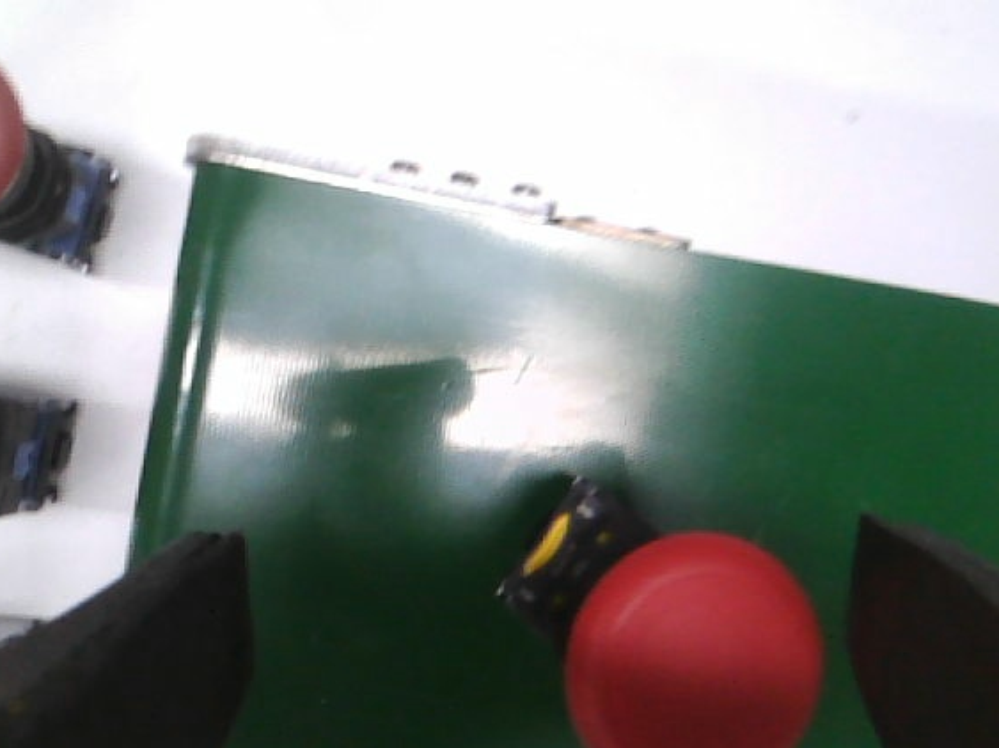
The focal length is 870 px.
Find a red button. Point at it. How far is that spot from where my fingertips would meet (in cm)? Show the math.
Where the fingertips would meet: pixel (546, 637), depth ~ 11.6 cm
Red button: pixel (696, 656), depth ~ 13.2 cm
Ahead = object depth - fingertip depth = 13.2 - 11.6 = 1.6 cm
Right of the fingertips ~ 2.2 cm
Down from the fingertips ~ 0.7 cm
Total distance = sqrt(ahead**2 + right**2 + down**2) = sqrt(1.6**2 + 2.2**2 + 0.7**2) = 2.8 cm
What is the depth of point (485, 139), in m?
0.26
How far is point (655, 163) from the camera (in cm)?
27.3
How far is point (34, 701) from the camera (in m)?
0.07
